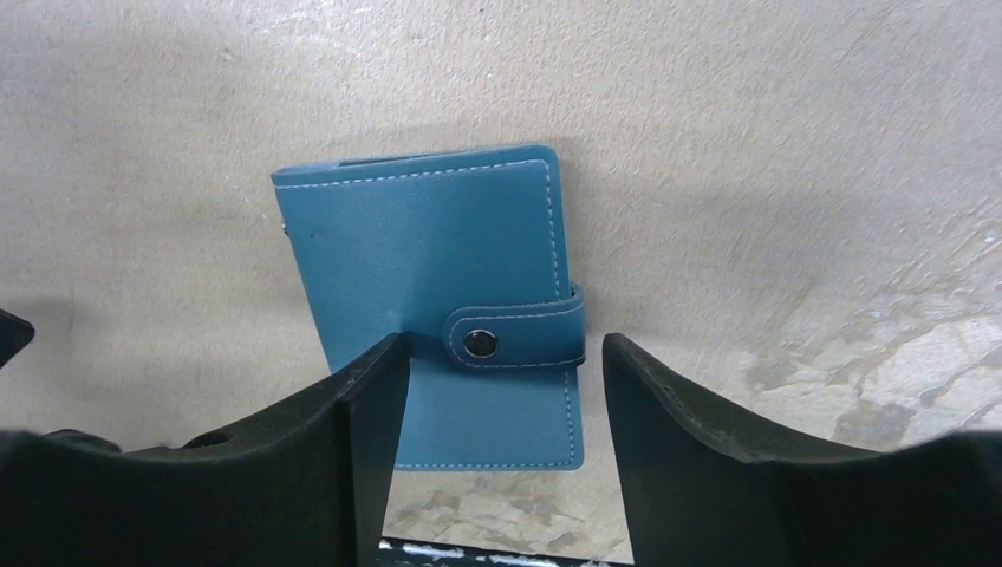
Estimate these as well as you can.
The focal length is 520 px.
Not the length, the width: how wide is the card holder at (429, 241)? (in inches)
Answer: Maybe 3.1 inches.
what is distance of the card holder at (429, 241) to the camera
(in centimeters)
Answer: Somewhere near 13.5 centimeters.
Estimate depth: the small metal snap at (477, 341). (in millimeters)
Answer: I'd estimate 145 millimeters.
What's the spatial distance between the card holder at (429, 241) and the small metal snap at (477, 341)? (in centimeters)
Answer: It comes to 3.1 centimeters.
